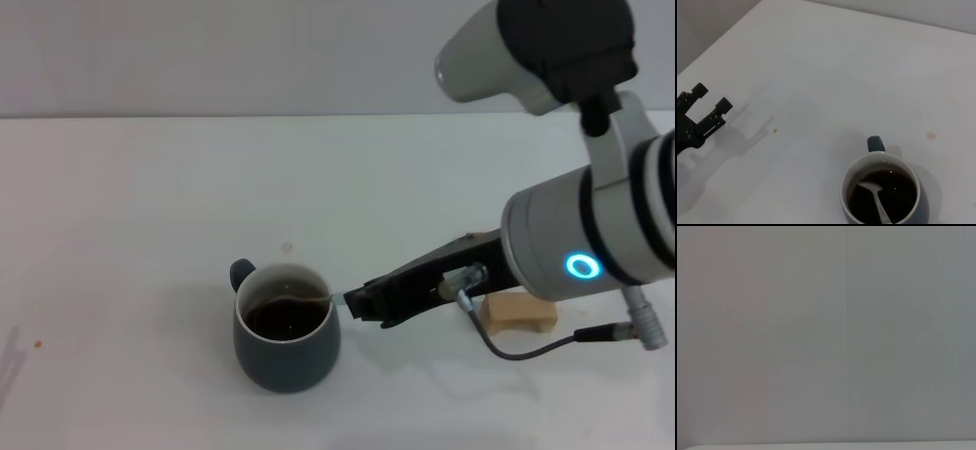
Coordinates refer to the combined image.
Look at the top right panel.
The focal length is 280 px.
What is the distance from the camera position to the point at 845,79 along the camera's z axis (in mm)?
492

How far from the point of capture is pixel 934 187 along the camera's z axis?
1.130 feet

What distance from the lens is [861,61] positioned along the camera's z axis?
506 millimetres

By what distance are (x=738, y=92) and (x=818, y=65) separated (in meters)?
0.17

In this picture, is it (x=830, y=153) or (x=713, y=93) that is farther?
(x=713, y=93)

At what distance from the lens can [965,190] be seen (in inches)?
13.10

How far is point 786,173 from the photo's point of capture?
0.41 m

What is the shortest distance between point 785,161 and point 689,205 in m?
0.16

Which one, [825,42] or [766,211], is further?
[825,42]

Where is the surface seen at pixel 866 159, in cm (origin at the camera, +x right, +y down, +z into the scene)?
(4.3, 5.4, 32.7)

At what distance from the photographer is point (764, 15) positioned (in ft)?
2.29

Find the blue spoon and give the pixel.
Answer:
(878,201)

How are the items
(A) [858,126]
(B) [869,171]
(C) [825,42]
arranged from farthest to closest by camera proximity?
1. (C) [825,42]
2. (A) [858,126]
3. (B) [869,171]

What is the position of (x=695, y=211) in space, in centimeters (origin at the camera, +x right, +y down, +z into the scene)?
(-19.9, 14.7, 42.3)

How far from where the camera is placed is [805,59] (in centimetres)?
55.4

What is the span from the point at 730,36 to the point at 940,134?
21.02 inches

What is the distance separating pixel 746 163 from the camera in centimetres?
44.7

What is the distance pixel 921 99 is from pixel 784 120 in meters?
0.22
